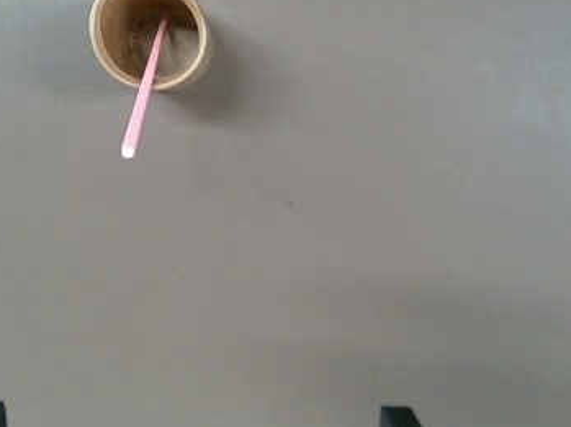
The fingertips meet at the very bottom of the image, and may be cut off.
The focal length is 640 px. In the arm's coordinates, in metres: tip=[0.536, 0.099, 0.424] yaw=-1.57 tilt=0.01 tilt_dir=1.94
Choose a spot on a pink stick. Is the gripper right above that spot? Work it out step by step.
Pink stick: pixel (144, 94)
Spot straight below the gripper: (229, 200)
Error right in the picture ≈ -0.053 m
Error up in the picture ≈ 0.093 m
Picture right, in the arm's axes = (cos(yaw), sin(yaw)) = (cos(-1.57), sin(-1.57)) = (0.001, -1.000)
Picture up, in the arm's axes = (-sin(yaw), cos(yaw)) = (1.000, 0.001)
Move = error right * picture right + error up * picture up = -0.053 * (0.001, -1.000) + 0.093 * (1.000, 0.001) = (0.093, 0.053) m
Target = tip + move = (0.536, 0.099) + (0.093, 0.053) = (0.629, 0.152) m
Distance to move = sqrt(0.093^2 + 0.053^2) = 0.107 m
Lined up (within 0.02 m)? 0.107 >= 0.02, so no
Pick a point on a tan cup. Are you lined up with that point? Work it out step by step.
Tan cup: pixel (130, 8)
Spot straight below the gripper: (229, 200)
Error right in the picture ≈ -0.074 m
Error up in the picture ≈ 0.162 m
Picture right, in the arm's axes = (cos(yaw), sin(yaw)) = (cos(-1.57), sin(-1.57)) = (0.001, -1.000)
Picture up, in the arm's axes = (-sin(yaw), cos(yaw)) = (1.000, 0.001)
Move = error right * picture right + error up * picture up = -0.074 * (0.001, -1.000) + 0.162 * (1.000, 0.001) = (0.162, 0.074) m
Target = tip + move = (0.536, 0.099) + (0.162, 0.074) = (0.698, 0.173) m
Distance to move = sqrt(0.162^2 + 0.074^2) = 0.178 m
Lined up (within 0.02 m)? 0.178 >= 0.02, so no
